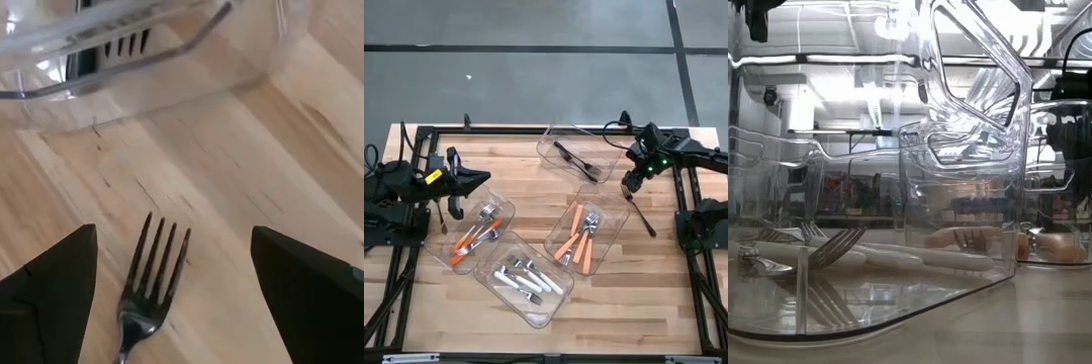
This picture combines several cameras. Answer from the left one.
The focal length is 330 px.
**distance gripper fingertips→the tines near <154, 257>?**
60 mm from the fingertips.

